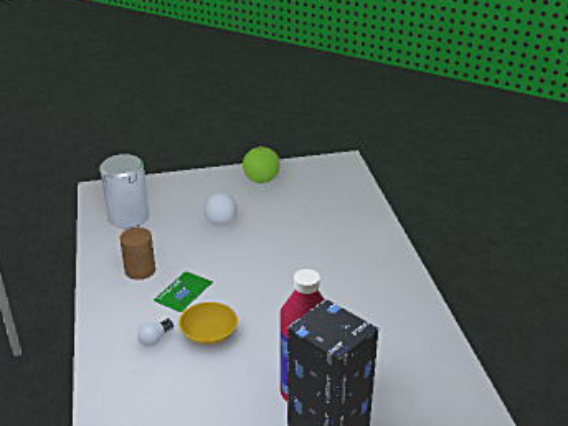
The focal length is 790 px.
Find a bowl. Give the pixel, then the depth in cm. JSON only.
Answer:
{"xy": [208, 322], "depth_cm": 114.1}

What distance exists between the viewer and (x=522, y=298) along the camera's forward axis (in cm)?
266.4

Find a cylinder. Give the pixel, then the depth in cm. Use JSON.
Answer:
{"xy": [137, 253], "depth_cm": 120.1}

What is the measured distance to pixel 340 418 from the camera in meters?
0.867

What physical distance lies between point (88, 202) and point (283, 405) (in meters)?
0.603

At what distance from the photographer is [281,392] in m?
1.026

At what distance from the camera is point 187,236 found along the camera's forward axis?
1.327 metres

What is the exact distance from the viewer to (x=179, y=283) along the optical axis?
1.222 m

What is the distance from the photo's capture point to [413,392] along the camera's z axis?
103.8cm

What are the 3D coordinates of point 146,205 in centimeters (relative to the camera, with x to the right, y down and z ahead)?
(-23.9, -1.3, 135.1)

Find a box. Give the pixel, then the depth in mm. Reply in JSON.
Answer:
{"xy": [331, 387], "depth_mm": 840}

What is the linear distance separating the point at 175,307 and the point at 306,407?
0.348 m

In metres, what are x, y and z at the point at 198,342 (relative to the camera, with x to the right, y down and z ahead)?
(-0.118, 0.181, 1.086)

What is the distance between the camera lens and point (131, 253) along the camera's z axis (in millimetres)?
1201

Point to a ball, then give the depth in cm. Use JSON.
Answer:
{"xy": [220, 208], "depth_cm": 131.9}

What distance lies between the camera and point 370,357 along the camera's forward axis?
863 mm
